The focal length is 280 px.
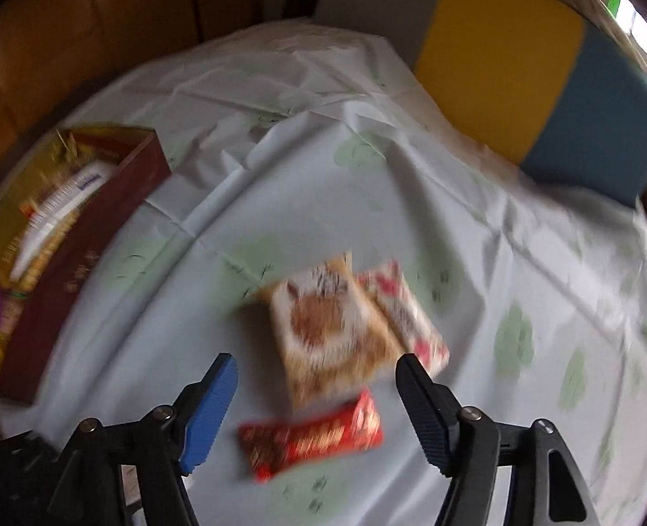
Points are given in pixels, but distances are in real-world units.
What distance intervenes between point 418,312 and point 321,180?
131 mm

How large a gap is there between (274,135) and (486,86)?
2.076 ft

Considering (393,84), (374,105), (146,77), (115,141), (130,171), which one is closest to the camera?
(130,171)

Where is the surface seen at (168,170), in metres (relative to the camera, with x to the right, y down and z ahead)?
(-0.145, -0.090, 0.223)

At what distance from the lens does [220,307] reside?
173mm

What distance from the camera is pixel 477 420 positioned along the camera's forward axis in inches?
2.41

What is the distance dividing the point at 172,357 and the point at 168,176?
16.9cm

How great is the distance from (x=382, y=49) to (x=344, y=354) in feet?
2.30

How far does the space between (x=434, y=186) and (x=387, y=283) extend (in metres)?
0.11

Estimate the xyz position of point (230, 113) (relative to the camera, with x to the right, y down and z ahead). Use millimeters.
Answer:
(-109, -180, 283)

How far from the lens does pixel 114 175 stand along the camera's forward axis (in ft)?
0.54

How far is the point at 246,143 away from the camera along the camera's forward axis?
0.800 feet

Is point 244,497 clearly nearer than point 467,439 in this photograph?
No

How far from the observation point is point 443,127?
58.6 cm

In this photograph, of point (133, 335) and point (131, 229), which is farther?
point (131, 229)

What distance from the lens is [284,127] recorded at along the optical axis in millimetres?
244

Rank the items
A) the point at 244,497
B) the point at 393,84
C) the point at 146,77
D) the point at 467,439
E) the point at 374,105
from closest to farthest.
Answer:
the point at 467,439
the point at 244,497
the point at 374,105
the point at 146,77
the point at 393,84

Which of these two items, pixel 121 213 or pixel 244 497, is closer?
pixel 244 497

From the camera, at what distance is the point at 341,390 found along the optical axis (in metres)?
0.14

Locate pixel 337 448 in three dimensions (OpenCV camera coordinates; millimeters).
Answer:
(8, 102, 128)

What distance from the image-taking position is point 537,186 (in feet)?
1.82

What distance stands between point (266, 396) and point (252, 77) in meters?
0.42

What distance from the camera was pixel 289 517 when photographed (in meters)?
0.11
